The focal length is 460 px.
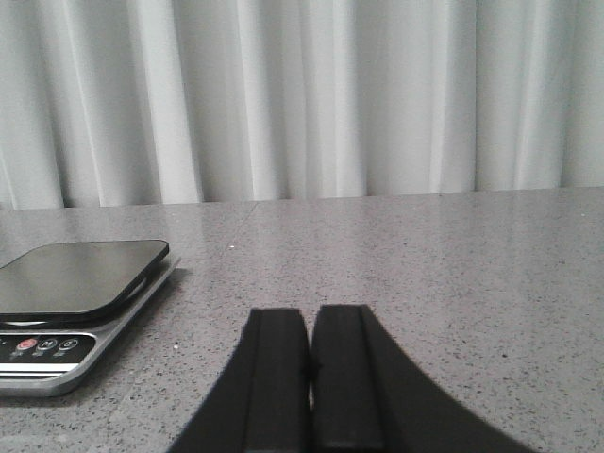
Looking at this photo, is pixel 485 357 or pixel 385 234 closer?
pixel 485 357

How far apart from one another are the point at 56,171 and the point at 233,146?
0.960 ft

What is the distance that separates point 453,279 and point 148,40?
54.2 centimetres

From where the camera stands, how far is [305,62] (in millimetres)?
679

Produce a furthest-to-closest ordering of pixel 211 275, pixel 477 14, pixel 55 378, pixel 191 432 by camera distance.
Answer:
pixel 477 14 → pixel 211 275 → pixel 55 378 → pixel 191 432

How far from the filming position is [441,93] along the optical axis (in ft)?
2.170

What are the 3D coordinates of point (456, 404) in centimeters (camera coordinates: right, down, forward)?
(2.3, 2.8, 6.9)

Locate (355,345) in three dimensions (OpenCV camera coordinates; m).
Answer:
(0.011, 0.025, 0.090)

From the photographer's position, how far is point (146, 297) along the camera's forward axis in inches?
14.96

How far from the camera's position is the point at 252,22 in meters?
0.653

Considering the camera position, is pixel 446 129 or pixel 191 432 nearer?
pixel 191 432

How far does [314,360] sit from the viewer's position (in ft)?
0.286

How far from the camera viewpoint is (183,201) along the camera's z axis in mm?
744

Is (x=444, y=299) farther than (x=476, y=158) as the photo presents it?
No

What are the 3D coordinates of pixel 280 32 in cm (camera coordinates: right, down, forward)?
(-2.6, -26.2, 66.9)

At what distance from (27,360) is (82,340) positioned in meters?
0.033

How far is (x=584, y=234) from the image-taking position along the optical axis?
500mm

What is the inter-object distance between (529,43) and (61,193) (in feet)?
2.441

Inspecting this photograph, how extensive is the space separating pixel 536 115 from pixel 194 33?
0.502 metres

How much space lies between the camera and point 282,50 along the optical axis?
26.67 inches

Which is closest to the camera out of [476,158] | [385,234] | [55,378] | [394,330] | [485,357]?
[55,378]

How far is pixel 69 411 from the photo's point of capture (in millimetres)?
280

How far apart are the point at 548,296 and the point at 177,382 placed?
29.1 centimetres
